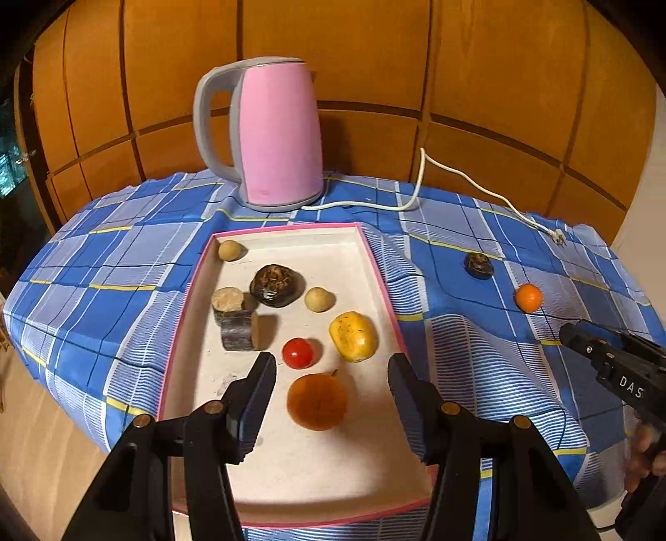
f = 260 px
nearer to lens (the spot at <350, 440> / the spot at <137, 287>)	the spot at <350, 440>
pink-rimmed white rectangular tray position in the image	<350, 275>
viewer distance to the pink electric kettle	30.2 cm
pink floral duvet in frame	N
